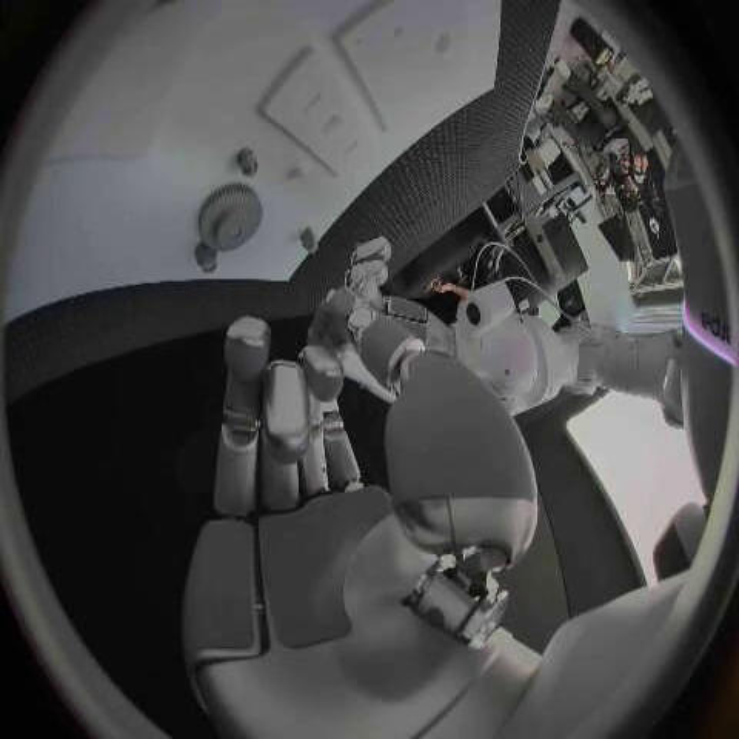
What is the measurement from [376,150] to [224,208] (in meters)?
0.17

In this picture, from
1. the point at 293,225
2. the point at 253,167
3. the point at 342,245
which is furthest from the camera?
the point at 342,245

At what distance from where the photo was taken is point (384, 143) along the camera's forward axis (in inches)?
7.21

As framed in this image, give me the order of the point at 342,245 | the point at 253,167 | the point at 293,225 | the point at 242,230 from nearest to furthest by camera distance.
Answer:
the point at 253,167 → the point at 242,230 → the point at 293,225 → the point at 342,245

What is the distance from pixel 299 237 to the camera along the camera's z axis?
0.26 metres

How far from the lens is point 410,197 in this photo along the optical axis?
32.1 centimetres

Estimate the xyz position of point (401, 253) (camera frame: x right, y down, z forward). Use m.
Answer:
(0.107, -0.265, 0.556)

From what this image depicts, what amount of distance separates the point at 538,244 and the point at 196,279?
56.75 inches

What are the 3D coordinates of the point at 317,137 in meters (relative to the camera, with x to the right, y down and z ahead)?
(-0.040, -0.161, 0.136)

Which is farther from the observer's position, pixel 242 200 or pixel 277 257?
pixel 277 257

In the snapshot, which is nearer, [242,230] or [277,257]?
[242,230]

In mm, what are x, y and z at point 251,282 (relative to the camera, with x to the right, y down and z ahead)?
(-168, -104, 275)

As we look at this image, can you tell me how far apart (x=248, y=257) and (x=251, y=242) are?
0.02 m

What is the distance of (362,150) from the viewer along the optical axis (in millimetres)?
178

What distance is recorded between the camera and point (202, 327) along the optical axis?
10.74 inches

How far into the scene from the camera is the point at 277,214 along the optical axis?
196 mm

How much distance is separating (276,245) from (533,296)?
1.34 m

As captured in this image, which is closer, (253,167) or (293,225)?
(253,167)

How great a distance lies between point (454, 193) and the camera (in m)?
0.38

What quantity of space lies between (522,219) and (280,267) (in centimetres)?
128.2

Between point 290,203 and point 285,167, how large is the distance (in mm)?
45

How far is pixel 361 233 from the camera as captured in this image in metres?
0.35

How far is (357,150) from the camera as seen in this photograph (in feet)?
0.57
